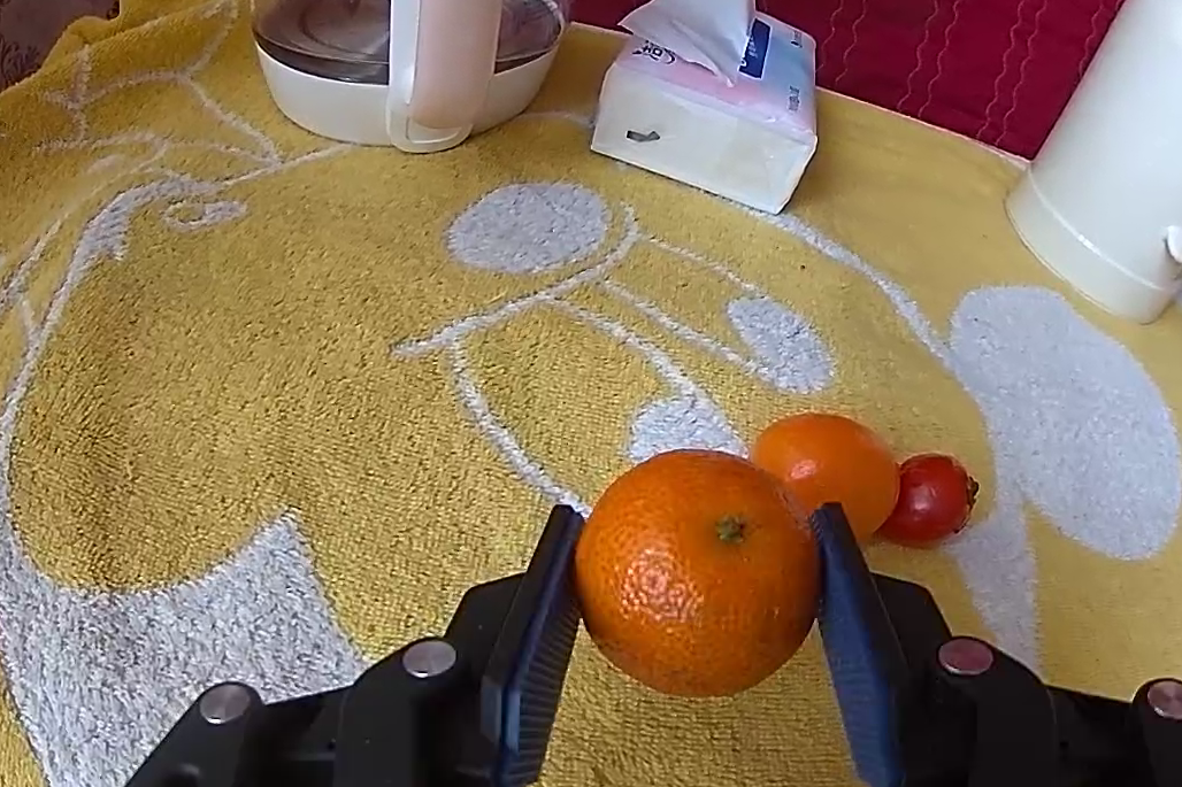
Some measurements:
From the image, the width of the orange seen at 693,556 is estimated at 37 millimeters.
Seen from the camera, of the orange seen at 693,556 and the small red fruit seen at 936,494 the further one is the small red fruit.
